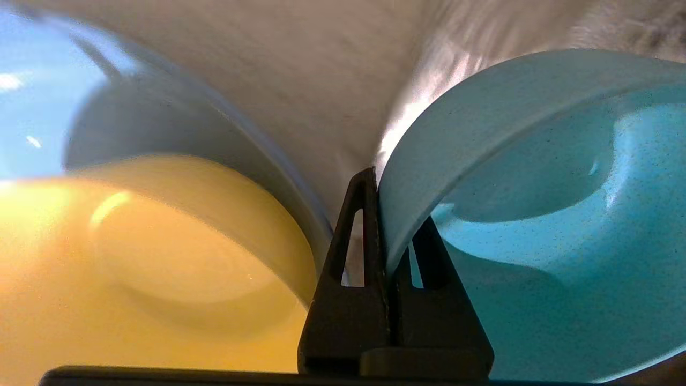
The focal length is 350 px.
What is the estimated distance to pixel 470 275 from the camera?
153mm

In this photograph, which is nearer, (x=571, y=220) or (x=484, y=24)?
(x=571, y=220)

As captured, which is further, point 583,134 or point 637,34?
point 637,34

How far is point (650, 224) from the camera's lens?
0.129 meters

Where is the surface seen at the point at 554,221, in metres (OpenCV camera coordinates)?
(0.090, 0.010, 0.148)

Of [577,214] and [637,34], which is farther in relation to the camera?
[637,34]

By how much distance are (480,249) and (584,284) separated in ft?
0.137

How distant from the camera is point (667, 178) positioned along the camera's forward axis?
0.123 metres

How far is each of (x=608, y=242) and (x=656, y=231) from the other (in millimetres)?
15

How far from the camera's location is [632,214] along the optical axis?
0.134 m

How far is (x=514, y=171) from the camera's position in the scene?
137 millimetres

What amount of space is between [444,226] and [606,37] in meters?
0.262

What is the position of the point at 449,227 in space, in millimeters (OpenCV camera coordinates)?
(46, 13, 150)

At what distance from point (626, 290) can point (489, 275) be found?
49 mm

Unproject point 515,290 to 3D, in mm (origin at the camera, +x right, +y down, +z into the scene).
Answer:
(75, 41, 151)

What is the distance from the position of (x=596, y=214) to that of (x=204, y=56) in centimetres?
18.0

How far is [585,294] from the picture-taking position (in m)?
0.139

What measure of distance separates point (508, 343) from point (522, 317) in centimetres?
1.3

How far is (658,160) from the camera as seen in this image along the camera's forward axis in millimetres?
122

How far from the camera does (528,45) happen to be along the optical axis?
0.288 meters

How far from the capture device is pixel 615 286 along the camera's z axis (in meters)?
0.134
